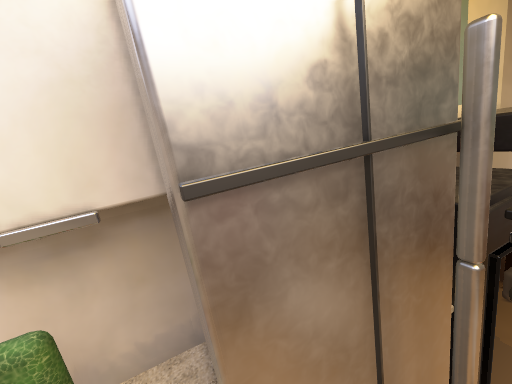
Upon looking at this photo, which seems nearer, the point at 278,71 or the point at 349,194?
the point at 278,71

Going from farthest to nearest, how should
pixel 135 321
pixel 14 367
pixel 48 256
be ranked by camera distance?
1. pixel 135 321
2. pixel 48 256
3. pixel 14 367

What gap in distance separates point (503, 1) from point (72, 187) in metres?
2.701

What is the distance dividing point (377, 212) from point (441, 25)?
0.547m

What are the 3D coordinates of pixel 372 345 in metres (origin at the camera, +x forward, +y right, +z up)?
(0.725, 0.365, -0.481)

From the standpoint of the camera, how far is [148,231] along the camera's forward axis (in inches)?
41.86

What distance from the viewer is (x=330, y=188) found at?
1.845 feet

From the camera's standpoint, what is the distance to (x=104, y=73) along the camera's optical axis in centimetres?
72.7

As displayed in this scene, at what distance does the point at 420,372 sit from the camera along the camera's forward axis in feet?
2.866

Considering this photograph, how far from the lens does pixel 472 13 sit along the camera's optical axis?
56.50 inches

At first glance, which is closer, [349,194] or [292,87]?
[292,87]

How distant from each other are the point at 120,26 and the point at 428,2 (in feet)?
2.907

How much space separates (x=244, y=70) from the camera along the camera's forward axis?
1.426ft

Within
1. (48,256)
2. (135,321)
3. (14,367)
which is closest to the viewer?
(14,367)

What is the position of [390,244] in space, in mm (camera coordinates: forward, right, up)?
(688, 400, -156)

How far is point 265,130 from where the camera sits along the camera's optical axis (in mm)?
470

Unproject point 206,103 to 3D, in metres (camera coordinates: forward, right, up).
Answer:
(0.415, -0.089, 0.159)

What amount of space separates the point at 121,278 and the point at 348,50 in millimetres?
1202

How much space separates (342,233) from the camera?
60.1cm

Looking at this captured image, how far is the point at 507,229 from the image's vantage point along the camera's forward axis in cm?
105.0

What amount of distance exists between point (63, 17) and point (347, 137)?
87.0cm

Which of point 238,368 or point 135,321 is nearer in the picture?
point 238,368

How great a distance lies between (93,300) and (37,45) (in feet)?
3.158
